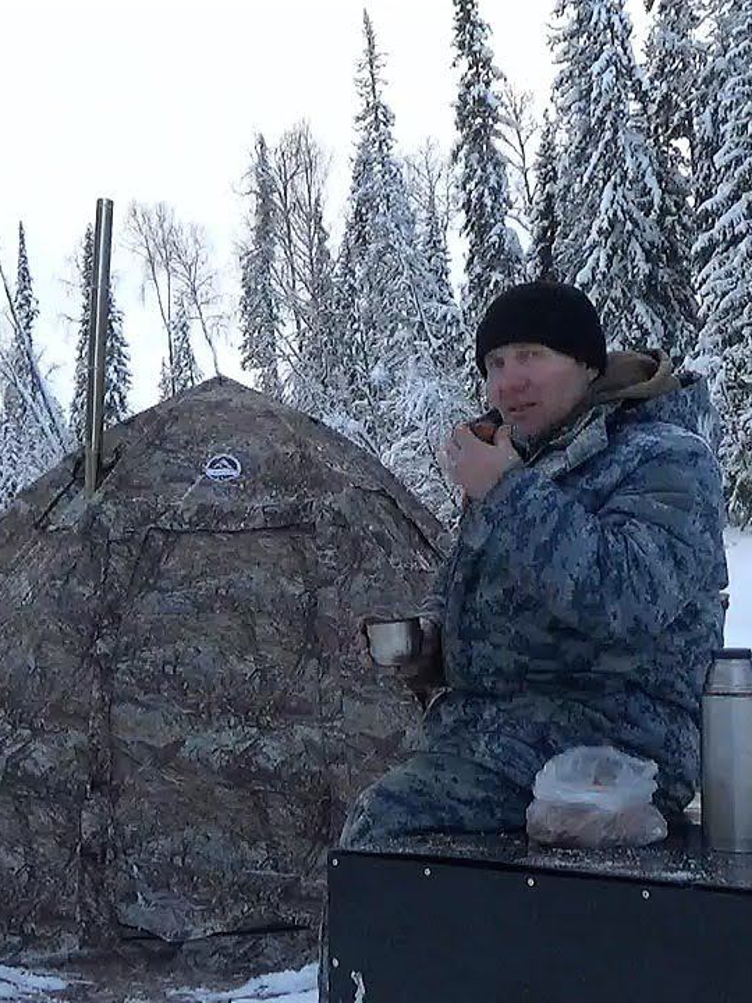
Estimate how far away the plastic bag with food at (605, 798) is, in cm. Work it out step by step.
Edge pixels: (525, 825), (668, 825)
Physical size ≈ 25.7 cm
Size in pixels = 668 - 525 = 143 px
Focal length ≈ 1320 px
Distance = focal length × physical size / size in pixels = 1320 × 25.7 / 143 = 237.2 cm
